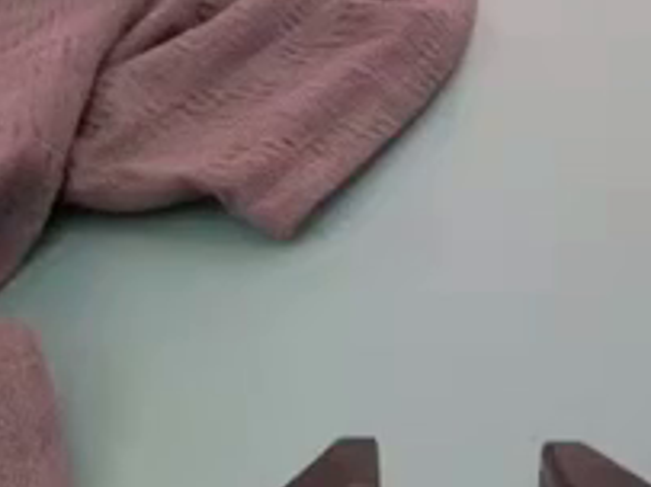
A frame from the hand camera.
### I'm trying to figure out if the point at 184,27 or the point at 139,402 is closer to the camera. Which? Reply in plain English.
The point at 139,402 is nearer the lens.

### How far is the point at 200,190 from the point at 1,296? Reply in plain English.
Close to 81 millimetres.

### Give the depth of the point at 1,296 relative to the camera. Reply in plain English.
Depth: 372 millimetres.

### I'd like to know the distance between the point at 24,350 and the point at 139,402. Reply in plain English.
Roughly 37 millimetres in a straight line.

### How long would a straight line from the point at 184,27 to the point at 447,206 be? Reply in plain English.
Approximately 184 millimetres.

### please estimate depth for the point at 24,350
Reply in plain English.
About 308 millimetres.

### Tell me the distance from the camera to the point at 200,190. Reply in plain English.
It's roughly 374 millimetres from the lens.

